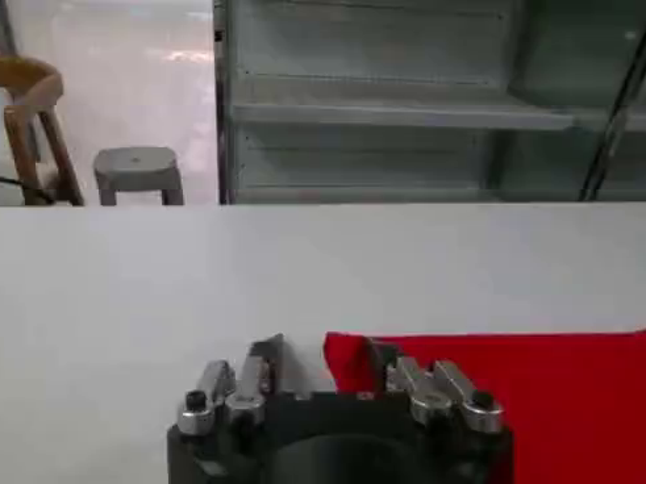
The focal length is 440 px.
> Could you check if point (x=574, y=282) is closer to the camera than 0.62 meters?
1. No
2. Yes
2
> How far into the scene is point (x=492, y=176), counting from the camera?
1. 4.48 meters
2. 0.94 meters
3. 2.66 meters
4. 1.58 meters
4
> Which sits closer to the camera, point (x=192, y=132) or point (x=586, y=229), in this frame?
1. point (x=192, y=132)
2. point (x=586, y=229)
2
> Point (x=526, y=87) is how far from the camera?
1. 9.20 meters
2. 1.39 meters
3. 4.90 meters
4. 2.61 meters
2
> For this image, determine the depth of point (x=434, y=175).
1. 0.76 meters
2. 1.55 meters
2
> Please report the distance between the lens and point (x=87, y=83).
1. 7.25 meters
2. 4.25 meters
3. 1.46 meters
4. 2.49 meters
3
